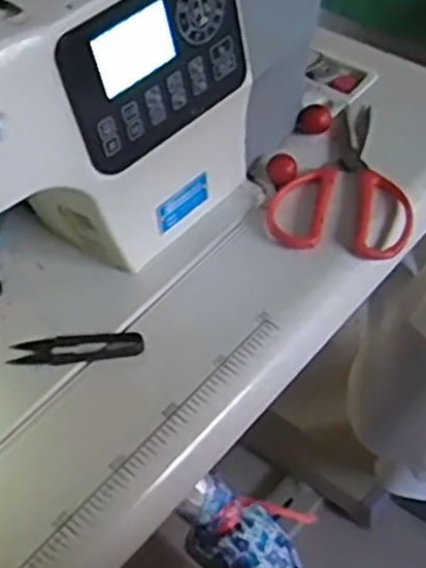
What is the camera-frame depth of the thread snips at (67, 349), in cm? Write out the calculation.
Edges: (7, 360), (144, 350)
Physical size across the line of sight ≈ 10.0 cm
Size in the image = sqrt((144 - 7)^2 + (360 - 350)^2) = 137 px
Focal length ≈ 810 px
Depth = focal length * physical size / size in the image = 810 * 10.0 / 137 = 59.1 cm
